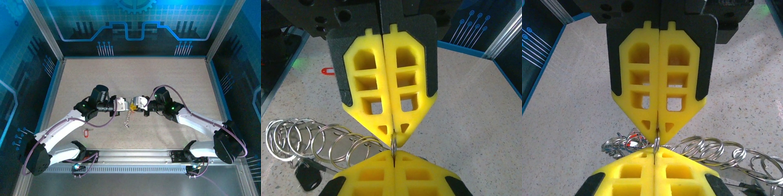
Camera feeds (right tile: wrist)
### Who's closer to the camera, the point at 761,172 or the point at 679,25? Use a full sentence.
Comparing the point at 761,172 with the point at 679,25, the nearer to the camera is the point at 679,25.

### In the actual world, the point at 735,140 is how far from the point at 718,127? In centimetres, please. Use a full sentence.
Between the point at 735,140 and the point at 718,127, the distance is 3.3 centimetres.

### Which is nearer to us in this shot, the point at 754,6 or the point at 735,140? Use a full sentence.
Between the point at 754,6 and the point at 735,140, the one closer to the camera is the point at 735,140.

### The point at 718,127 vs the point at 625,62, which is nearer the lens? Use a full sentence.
From the camera's viewpoint, the closer of the point at 718,127 and the point at 625,62 is the point at 625,62.

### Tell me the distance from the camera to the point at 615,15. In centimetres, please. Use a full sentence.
The depth of the point at 615,15 is 9.4 centimetres.

